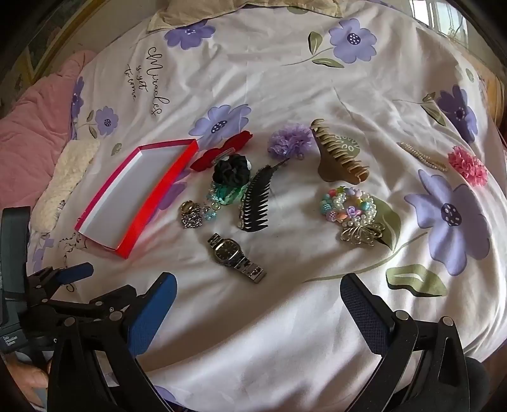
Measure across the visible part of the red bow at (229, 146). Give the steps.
Actual size ≈ 13.1 cm
Opposite edges: (191, 168), (252, 134)
Size in pixels = √((252 - 191)² + (168 - 134)²) = 70 px
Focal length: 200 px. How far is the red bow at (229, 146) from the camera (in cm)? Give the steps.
Depth = focal length · actual size / size in pixels = 200 · 13.1 / 70 = 37.4 cm
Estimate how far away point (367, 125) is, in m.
0.301
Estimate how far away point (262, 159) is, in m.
0.323
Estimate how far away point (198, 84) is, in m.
0.470
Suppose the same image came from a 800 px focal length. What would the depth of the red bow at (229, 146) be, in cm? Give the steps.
Depth = focal length · actual size / size in pixels = 800 · 13.1 / 70 = 149.7 cm
